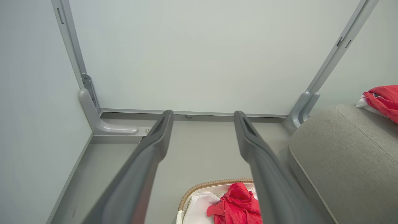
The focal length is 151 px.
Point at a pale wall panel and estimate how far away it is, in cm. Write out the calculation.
Position in the image: (199, 55)
Opposite edges: (83, 57), (326, 57)
Size in pixels = 326 - 83 = 243 px
Real size ≈ 95.1 cm
Distance = focal length * real size / size in pixels = 151 * 95.1 / 243 = 59.1 cm
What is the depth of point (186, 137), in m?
0.687
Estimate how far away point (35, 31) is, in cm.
27.0
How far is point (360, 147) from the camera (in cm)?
36.7
